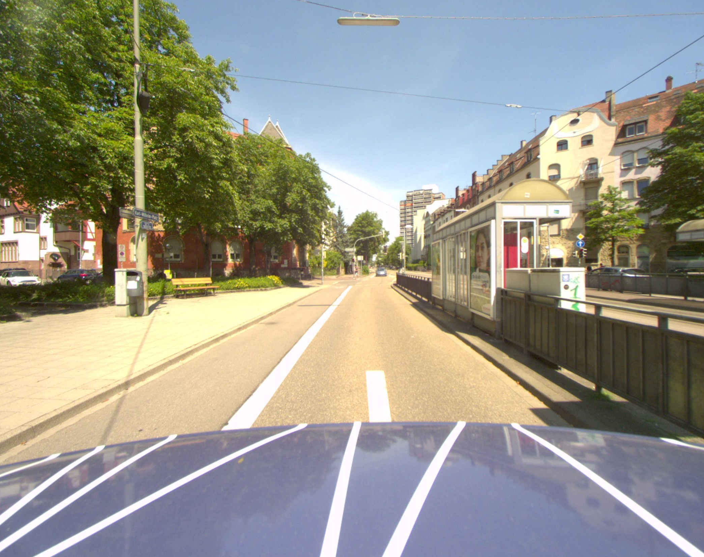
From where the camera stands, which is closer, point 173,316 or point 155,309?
point 173,316

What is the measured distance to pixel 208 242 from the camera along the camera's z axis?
31563 millimetres

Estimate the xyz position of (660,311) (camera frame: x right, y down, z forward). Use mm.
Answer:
(10463, 1109, 10254)

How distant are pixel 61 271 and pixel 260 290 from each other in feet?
117

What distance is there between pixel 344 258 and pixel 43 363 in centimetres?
5100

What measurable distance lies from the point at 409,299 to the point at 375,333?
22.1ft

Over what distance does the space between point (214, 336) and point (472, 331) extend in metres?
5.88

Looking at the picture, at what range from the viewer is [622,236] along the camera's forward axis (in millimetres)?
33600

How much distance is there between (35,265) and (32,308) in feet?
147

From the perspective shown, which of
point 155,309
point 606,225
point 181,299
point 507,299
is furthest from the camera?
point 606,225

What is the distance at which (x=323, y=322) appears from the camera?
9.29m

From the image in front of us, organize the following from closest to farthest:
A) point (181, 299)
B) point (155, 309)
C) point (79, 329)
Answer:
point (79, 329)
point (155, 309)
point (181, 299)

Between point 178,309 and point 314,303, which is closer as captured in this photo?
point 178,309

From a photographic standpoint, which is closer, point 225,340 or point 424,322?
point 225,340

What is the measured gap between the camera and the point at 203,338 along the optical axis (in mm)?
7103

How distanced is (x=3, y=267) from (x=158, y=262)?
106 ft

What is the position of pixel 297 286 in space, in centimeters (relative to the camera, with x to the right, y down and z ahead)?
(-439, 62, 2509)

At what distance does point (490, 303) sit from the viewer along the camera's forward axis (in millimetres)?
5603

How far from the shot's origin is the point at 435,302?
1059 centimetres

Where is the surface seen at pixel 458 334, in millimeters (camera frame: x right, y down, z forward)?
(2433, 1257, 6973)

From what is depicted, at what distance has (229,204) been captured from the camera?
1669 centimetres

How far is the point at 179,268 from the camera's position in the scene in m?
32.5

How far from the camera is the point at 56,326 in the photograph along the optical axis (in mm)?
7951
